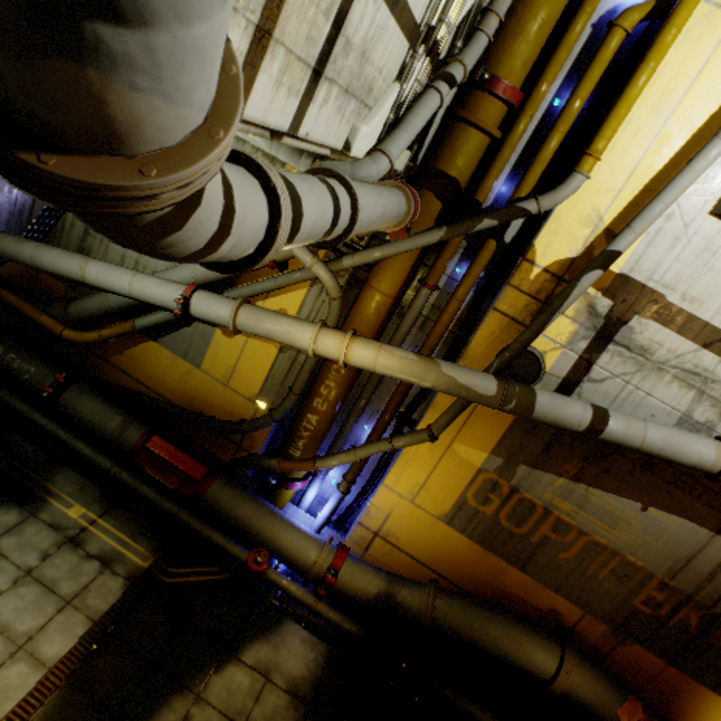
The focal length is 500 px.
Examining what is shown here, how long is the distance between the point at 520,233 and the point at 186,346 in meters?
6.73

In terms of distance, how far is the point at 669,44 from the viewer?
620 cm

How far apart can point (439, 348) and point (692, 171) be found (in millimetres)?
4627

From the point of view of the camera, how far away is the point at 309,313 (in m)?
9.14

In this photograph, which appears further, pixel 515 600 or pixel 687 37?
pixel 515 600

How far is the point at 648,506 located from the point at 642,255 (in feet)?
13.9

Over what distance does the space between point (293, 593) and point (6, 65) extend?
367 inches

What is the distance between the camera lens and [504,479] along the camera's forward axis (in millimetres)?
9097

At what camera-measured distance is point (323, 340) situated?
25.9 feet

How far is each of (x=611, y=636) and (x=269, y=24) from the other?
1098 cm

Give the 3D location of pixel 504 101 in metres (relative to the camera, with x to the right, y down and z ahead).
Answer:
(2.14, -3.86, 7.10)

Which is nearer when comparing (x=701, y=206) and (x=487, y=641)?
(x=701, y=206)

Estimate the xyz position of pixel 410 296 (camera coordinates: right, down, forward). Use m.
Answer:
(0.91, -1.18, 8.99)

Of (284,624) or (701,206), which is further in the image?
(284,624)

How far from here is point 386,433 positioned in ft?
32.7

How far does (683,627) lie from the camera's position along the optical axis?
9.05 meters

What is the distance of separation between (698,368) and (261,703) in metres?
8.20

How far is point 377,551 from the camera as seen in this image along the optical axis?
1030 centimetres

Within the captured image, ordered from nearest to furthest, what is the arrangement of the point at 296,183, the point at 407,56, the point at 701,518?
the point at 296,183 → the point at 407,56 → the point at 701,518

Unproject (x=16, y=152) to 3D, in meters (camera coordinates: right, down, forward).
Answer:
(-0.73, -0.44, 1.02)

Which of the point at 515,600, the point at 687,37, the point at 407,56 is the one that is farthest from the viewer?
the point at 515,600

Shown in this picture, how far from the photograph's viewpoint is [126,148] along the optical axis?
107 cm

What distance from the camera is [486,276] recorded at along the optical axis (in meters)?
8.43
